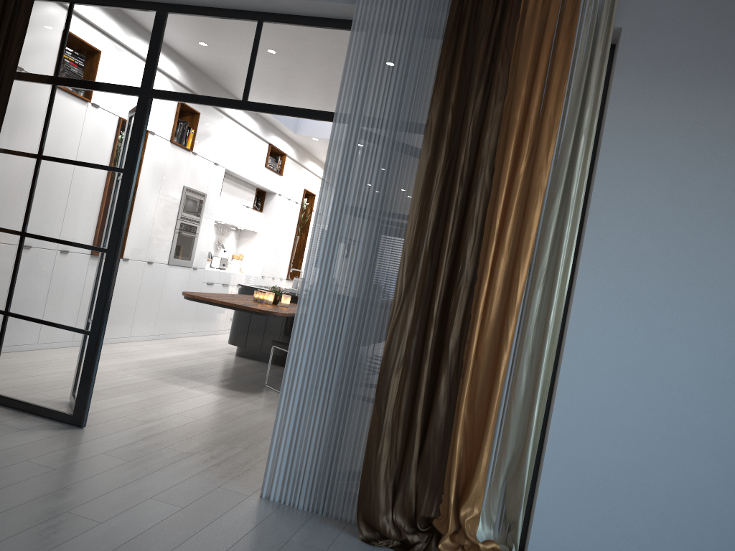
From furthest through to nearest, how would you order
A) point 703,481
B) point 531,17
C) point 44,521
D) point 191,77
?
point 191,77 → point 531,17 → point 703,481 → point 44,521

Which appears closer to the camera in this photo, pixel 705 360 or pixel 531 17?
pixel 705 360

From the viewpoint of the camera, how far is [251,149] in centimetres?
959

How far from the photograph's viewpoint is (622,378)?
3043 millimetres

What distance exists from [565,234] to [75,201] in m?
3.00

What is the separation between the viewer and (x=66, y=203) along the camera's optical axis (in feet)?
13.4

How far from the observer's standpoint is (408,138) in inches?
131

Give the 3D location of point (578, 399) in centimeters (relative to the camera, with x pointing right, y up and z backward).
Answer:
(102, -68, -308)

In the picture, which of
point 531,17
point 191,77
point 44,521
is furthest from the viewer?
point 191,77

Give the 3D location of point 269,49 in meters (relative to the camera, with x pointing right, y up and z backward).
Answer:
(-0.59, 1.26, -3.83)

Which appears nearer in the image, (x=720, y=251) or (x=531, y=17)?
(x=720, y=251)

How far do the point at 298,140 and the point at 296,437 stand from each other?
815 cm

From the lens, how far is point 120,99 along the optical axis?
159 inches

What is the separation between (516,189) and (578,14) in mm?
926

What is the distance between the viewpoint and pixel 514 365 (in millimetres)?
3099

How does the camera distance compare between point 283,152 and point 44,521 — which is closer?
point 44,521

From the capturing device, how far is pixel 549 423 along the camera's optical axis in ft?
10.4

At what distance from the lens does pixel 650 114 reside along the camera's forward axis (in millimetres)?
3107

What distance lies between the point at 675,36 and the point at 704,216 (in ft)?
2.93

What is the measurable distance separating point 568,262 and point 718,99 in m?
1.05

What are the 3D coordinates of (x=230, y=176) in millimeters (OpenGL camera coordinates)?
(-2052, 1231, -9549)

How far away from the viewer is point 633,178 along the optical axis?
310 centimetres

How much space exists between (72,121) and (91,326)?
133 centimetres
